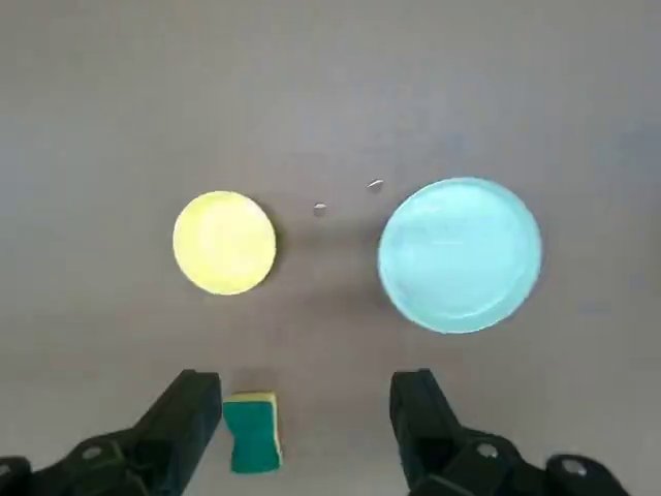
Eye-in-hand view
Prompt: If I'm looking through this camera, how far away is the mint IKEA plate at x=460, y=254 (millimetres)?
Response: 476mm

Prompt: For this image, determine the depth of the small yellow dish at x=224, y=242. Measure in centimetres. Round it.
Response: 49cm

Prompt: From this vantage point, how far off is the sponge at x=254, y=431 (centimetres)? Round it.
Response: 52cm

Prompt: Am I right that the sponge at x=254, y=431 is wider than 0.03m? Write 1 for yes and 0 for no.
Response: 1

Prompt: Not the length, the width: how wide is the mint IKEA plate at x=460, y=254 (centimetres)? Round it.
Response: 19cm

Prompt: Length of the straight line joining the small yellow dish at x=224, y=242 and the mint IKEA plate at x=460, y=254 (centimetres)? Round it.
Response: 29cm

